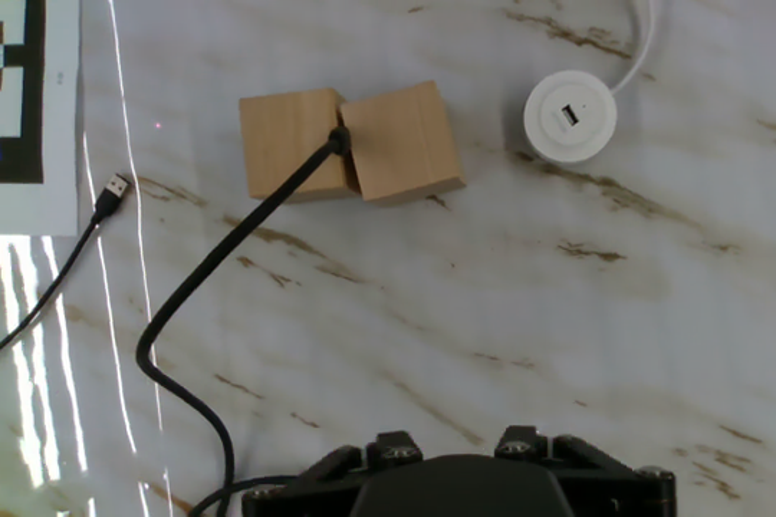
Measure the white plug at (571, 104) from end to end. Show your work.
Real size ≈ 5.9 cm
Endpoints: (571, 71), (571, 162)
Size in pixels = 162 - 71 = 91 px
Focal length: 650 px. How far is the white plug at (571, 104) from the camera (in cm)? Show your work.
Distance = focal length * real size / size in pixels = 650 * 5.9 / 91 = 42.1 cm
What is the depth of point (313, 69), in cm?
45.3
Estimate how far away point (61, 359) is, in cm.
47.5
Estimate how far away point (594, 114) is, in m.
0.419
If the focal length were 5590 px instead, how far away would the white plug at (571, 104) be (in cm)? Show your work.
Distance = focal length * real size / size in pixels = 5590 * 5.9 / 91 = 362.4 cm
